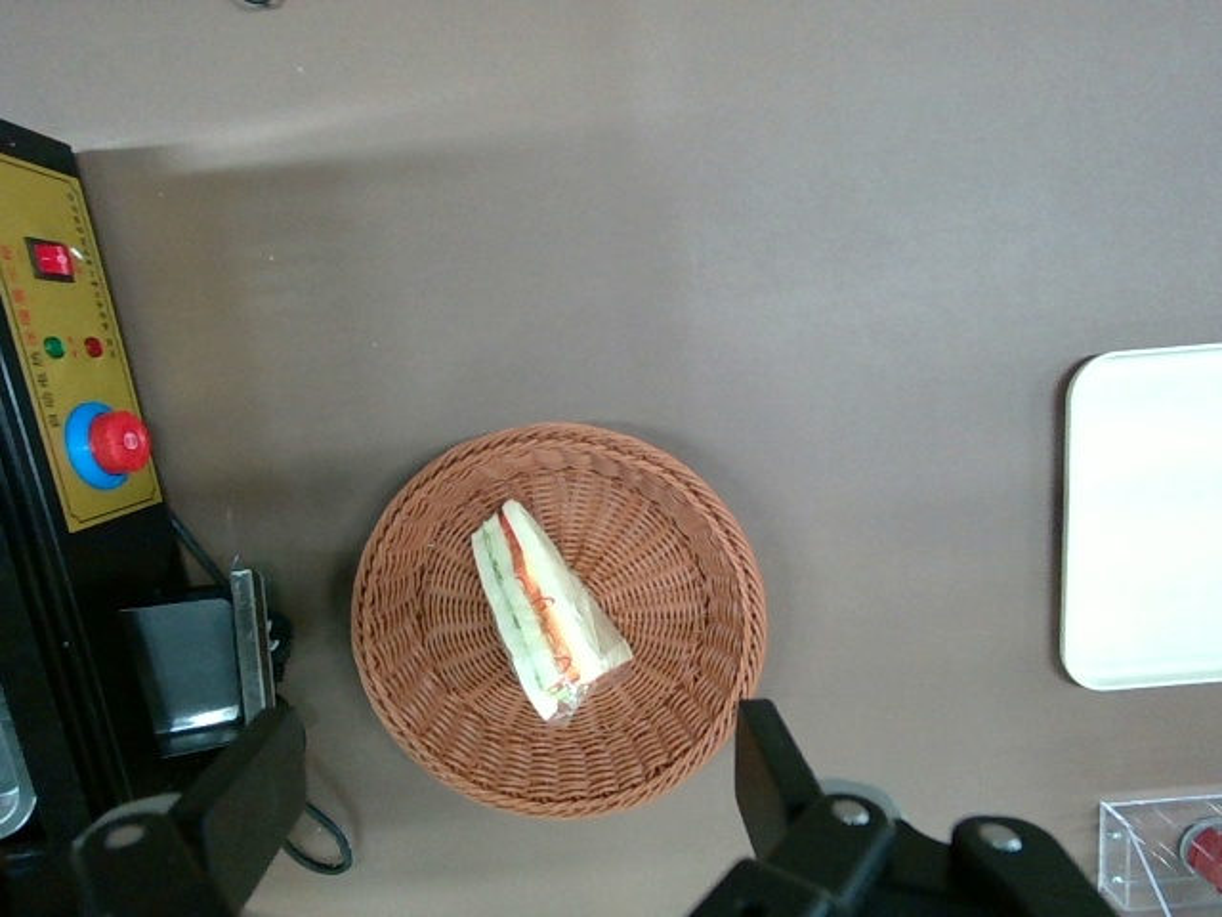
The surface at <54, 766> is 16 cm above the table.
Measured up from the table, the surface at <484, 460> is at 5 cm.
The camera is 55 cm above the table.
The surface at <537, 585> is 8 cm above the table.
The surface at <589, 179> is 0 cm above the table.
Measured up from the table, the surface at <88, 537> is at 10 cm.
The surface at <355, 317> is 0 cm above the table.
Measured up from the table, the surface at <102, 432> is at 8 cm.
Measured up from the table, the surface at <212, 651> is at 6 cm.
